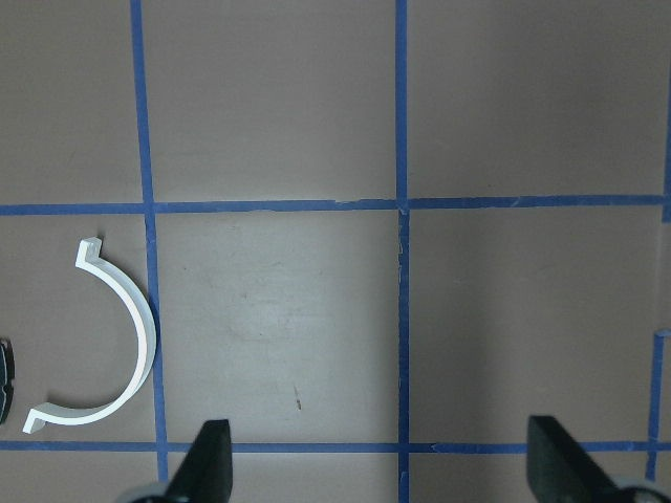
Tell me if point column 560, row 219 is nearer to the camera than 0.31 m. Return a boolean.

false

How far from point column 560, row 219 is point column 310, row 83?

about 0.261 m

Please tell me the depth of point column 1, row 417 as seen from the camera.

about 0.478 m

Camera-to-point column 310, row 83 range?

about 0.441 m

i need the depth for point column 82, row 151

about 0.455 m

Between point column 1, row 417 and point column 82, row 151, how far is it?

about 0.275 m

